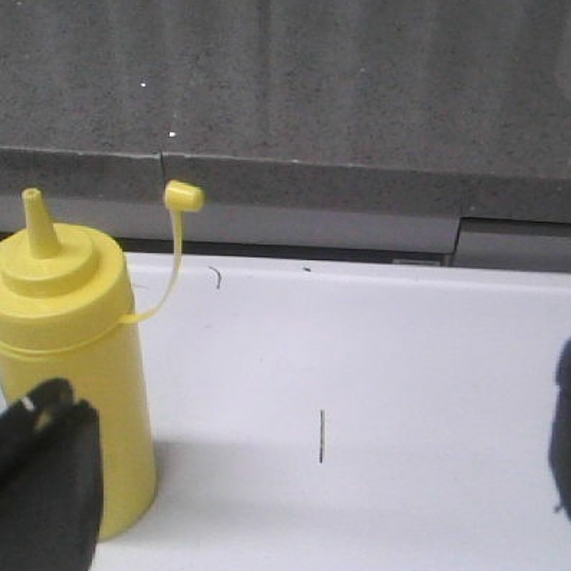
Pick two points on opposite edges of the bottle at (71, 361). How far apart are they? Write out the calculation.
Actual span ≈ 6.2 cm
Endpoints: (7, 400), (137, 323)
Span in the image = sqrt((137 - 7)^2 + (400 - 323)^2) = 151 px
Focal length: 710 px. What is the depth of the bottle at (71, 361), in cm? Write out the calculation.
Depth = focal length * actual span / span in the image = 710 * 6.2 / 151 = 29.2 cm
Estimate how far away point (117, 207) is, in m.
0.536
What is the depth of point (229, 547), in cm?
37.1
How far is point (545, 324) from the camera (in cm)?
51.4
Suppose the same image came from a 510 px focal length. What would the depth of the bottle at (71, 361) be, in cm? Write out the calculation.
Depth = focal length * actual span / span in the image = 510 * 6.2 / 151 = 20.9 cm
